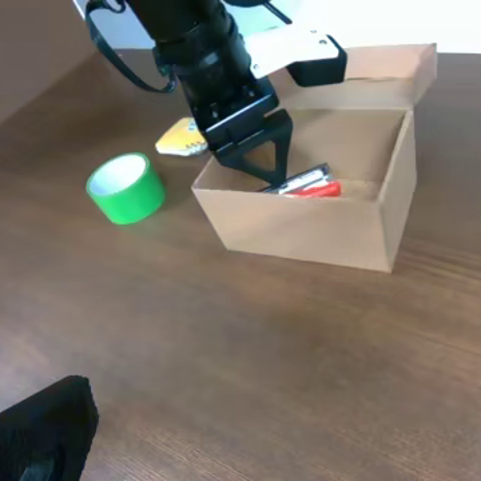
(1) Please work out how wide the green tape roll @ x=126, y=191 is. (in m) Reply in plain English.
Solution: The green tape roll @ x=126, y=191 measures 0.081 meters across.
